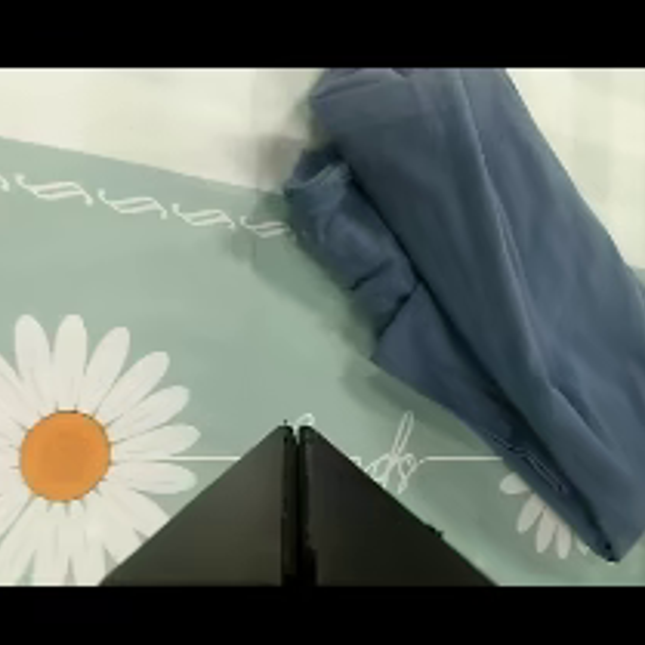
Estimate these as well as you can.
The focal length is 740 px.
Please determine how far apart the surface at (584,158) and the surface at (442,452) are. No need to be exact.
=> 23 cm
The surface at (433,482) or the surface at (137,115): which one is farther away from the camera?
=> the surface at (433,482)
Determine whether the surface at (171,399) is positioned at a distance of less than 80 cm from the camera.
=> yep
